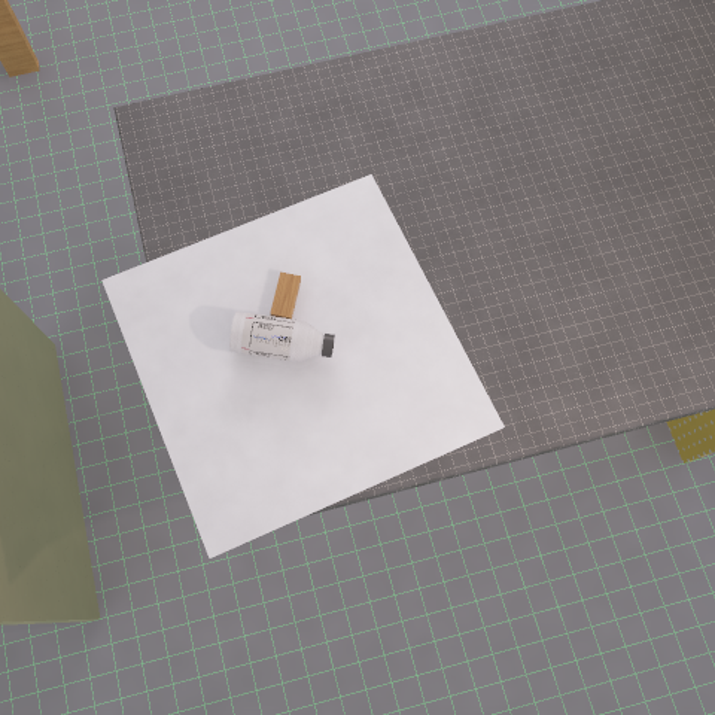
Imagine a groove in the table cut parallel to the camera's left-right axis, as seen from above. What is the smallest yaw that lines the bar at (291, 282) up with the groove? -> 79 degrees
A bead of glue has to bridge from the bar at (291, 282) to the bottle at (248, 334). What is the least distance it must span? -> 0.8cm
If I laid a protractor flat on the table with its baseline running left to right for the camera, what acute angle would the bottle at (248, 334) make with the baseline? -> 8 degrees
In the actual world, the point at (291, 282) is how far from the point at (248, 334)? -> 10.6cm
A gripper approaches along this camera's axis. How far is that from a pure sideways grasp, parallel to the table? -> 72 degrees
